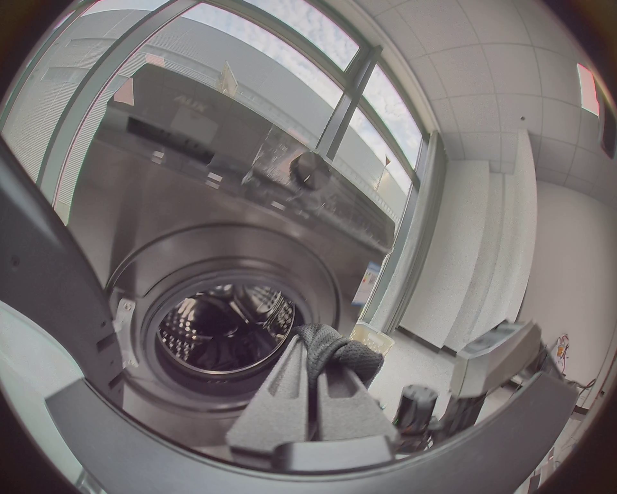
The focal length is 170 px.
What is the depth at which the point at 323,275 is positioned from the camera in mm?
311

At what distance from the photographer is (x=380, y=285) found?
6.356ft

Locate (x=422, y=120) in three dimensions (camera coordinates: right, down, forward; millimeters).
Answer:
(1544, -1705, 1625)

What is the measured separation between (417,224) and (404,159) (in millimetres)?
774

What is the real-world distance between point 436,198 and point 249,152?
8.530 feet

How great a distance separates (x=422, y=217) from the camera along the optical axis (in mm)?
1705

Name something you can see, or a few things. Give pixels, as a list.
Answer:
- cloth (337,351)

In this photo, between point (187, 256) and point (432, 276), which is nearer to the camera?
point (187, 256)

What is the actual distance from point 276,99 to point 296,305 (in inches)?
46.93

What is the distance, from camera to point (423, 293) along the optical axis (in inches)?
78.52

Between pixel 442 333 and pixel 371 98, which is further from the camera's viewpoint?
pixel 442 333

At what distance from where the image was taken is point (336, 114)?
104.6cm

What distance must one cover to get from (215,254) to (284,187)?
0.13 m

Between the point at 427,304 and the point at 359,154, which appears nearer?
the point at 359,154

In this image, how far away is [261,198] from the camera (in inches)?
8.20

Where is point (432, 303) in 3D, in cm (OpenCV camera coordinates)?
(168.7, 77.2, 186.9)

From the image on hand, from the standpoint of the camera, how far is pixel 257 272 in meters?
0.24

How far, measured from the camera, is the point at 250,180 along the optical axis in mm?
193
